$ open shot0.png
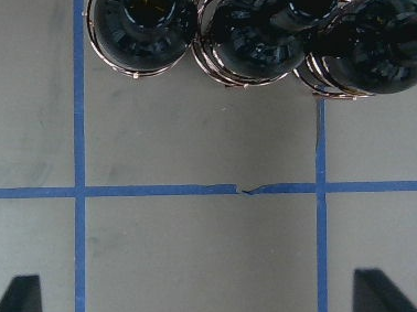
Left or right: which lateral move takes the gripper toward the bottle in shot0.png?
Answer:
right
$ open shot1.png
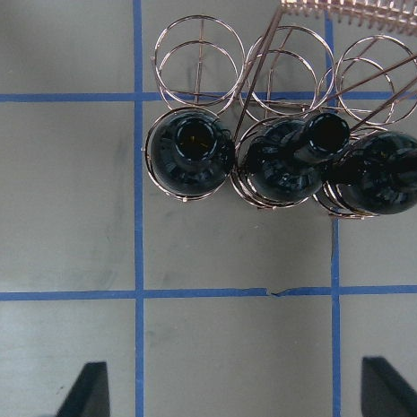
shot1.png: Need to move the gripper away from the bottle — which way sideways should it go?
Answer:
left
